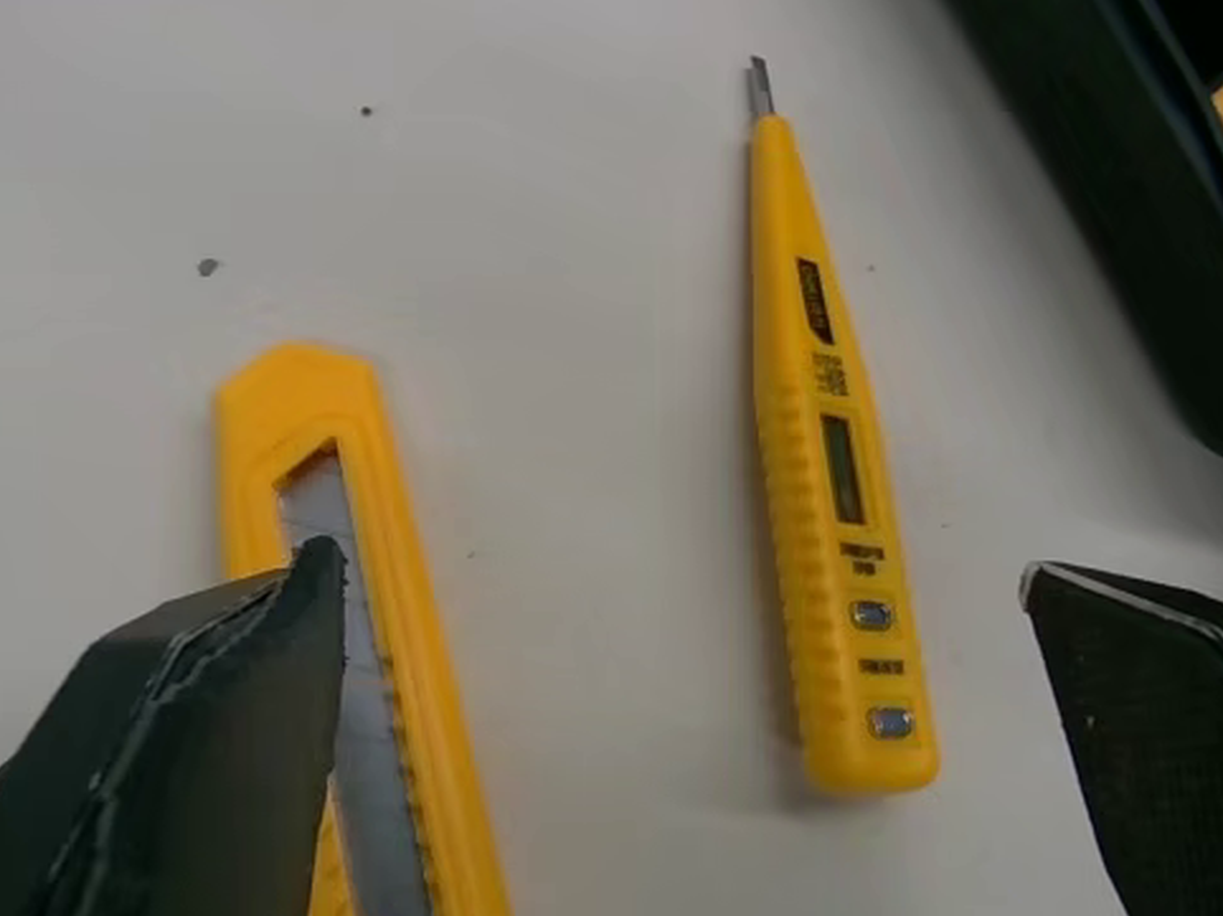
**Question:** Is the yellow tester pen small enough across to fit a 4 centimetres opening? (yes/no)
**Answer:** Yes.

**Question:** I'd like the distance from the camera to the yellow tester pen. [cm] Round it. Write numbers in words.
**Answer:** Fifteen centimetres.

